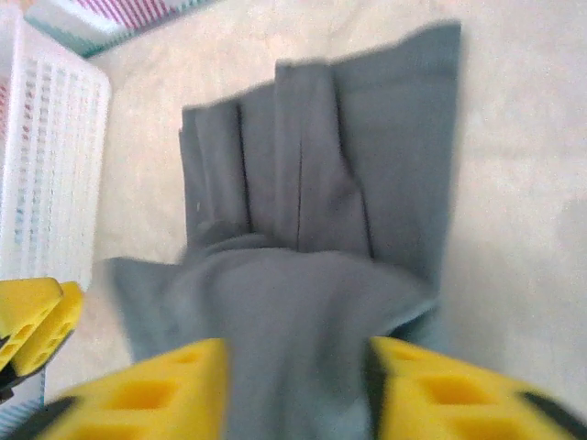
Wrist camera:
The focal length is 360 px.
<question>is the grey t-shirt at (367, 156) further away than 10cm from cam
Yes or no?</question>
<answer>yes</answer>
<question>is the spot at (167, 252) further away than 20cm from cam
Yes or no?</question>
<answer>yes</answer>
<question>is the spot at (202, 91) further away than 20cm from cam
Yes or no?</question>
<answer>yes</answer>
<question>is the spot at (159, 136) further away than 20cm from cam
Yes or no?</question>
<answer>yes</answer>
<question>is the spot at (368, 140) further away than 10cm from cam
Yes or no?</question>
<answer>yes</answer>
